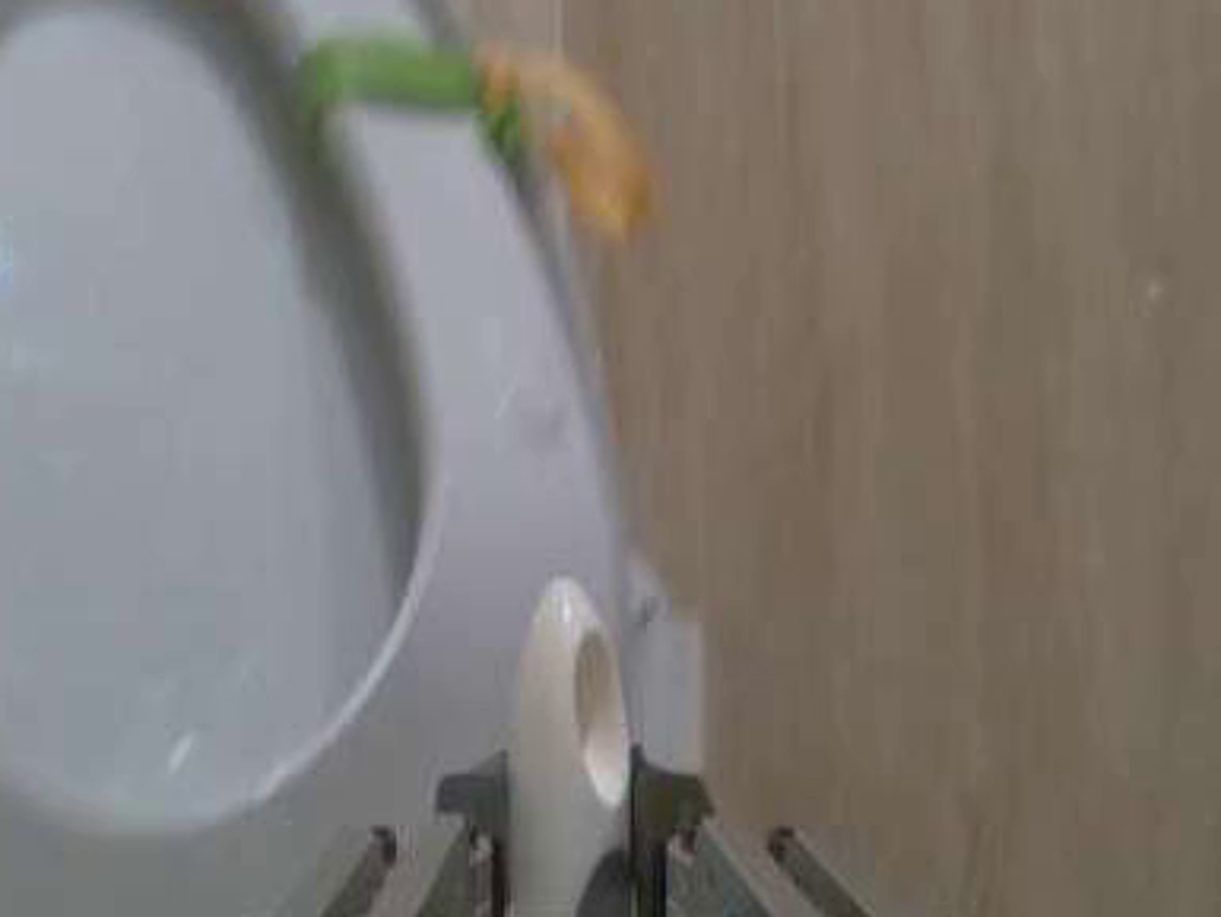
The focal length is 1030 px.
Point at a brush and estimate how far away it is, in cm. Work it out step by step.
Position in the image: (562, 778)
Endpoints: (508, 750), (629, 754)
Size in pixels = sqrt((629 - 508)^2 + (754 - 750)^2) = 121 px
Physical size: about 2.2 cm
Depth = focal length * physical size / size in pixels = 1030 * 2.2 / 121 = 18.7 cm
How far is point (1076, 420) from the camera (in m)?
0.583
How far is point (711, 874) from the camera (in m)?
0.156
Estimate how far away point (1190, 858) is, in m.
0.517
